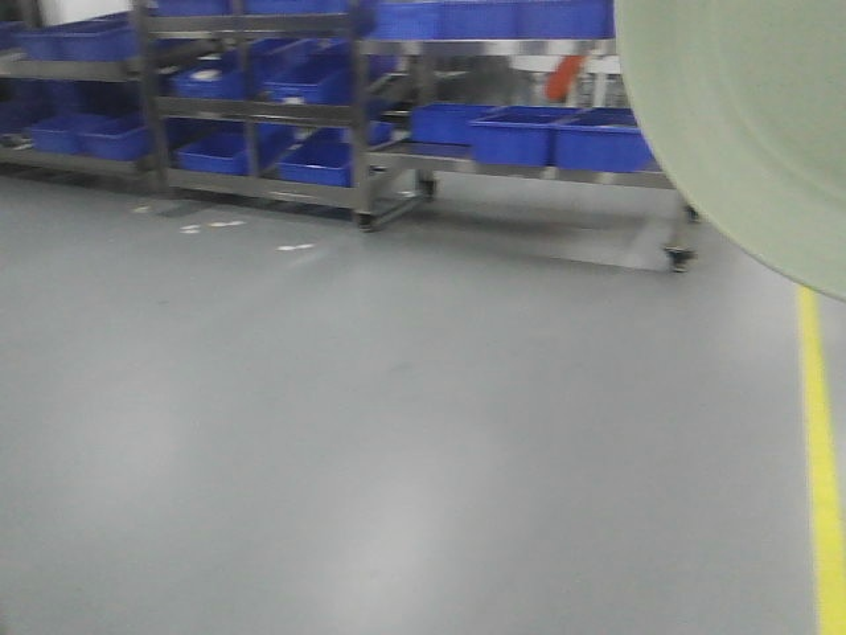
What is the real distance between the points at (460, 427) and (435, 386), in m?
0.24
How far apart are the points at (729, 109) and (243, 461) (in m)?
1.51
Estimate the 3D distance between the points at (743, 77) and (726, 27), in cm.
2.0
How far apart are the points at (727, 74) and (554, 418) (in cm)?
150.9
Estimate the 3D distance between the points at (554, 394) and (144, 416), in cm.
112.9
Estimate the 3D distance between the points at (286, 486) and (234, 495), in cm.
11.3
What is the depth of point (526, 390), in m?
1.86
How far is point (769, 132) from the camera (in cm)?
24.5
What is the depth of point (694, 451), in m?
1.56
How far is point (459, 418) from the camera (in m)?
1.72
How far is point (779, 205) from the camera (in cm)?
24.4
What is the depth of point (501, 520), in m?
1.36
